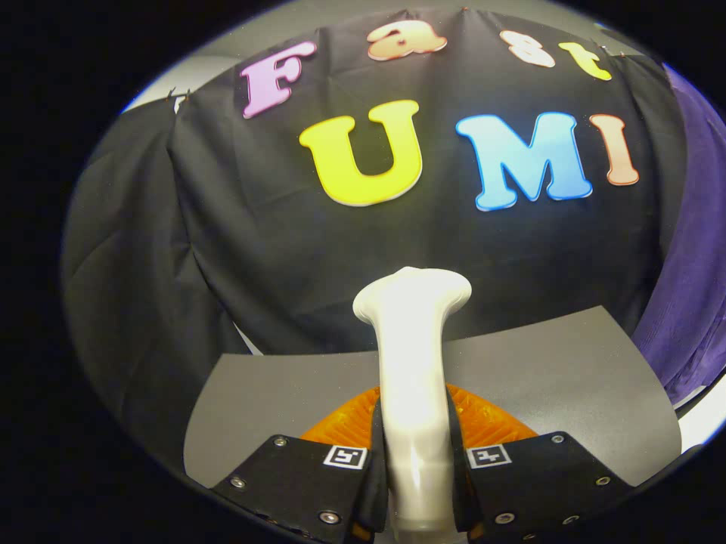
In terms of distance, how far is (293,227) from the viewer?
2.233 ft

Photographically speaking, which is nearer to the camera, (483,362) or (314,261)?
(483,362)

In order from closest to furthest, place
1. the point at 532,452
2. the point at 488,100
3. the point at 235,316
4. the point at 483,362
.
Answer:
1. the point at 532,452
2. the point at 483,362
3. the point at 488,100
4. the point at 235,316

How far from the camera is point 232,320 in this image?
0.747m

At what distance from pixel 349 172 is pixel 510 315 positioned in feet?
2.351

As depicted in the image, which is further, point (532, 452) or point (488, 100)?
point (488, 100)

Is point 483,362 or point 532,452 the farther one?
point 483,362

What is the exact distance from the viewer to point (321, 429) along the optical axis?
8.8 centimetres

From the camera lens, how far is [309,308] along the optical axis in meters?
0.785

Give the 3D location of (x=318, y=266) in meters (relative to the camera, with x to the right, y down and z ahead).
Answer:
(-0.134, -0.020, 0.727)

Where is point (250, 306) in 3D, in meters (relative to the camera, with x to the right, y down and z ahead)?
(-0.373, 0.121, 0.749)

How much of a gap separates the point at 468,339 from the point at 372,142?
0.598 meters

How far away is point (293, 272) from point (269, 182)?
0.311 metres

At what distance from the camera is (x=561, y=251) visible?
574 mm

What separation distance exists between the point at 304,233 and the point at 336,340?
428mm

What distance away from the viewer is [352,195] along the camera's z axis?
2.126ft

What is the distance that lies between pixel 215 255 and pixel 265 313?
27.2cm

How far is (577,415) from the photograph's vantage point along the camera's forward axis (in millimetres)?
109

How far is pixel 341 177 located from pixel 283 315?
52.3 cm

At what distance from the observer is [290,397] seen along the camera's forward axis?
238mm

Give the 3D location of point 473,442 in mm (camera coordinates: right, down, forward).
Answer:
(38, 77, 67)

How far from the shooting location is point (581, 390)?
12.6cm

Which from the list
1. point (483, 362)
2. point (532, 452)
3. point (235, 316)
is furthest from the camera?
point (235, 316)
